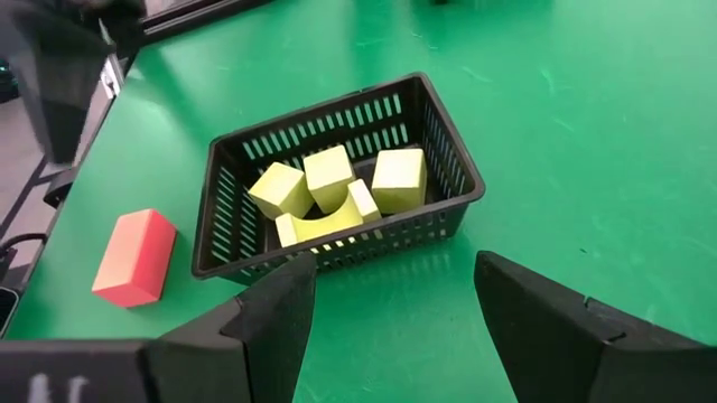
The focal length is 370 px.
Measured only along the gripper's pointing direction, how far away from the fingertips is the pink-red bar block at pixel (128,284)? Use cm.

Around 9.8 cm forward.

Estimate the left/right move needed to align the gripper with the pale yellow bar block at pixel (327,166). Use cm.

Roughly 3.2 cm left.

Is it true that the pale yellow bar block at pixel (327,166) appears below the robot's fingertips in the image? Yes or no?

No.

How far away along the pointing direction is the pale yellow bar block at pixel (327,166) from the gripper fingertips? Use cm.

13.0 cm more.

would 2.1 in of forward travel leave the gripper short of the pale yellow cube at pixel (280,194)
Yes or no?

Yes.

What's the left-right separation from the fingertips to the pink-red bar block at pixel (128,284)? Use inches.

6.2 in left, approximately.

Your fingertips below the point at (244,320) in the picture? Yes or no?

No.

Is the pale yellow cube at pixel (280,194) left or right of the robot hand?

My answer: left.

